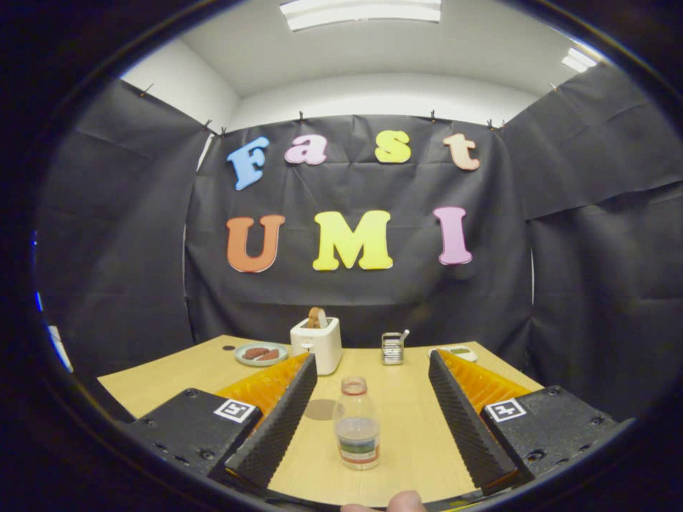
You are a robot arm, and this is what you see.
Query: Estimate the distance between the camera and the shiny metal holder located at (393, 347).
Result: 27.5 inches.
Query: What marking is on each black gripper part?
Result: A black-and-white square tag
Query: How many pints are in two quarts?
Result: Four pints
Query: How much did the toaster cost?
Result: Can't tell from a photo
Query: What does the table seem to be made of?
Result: Light-coloured wood
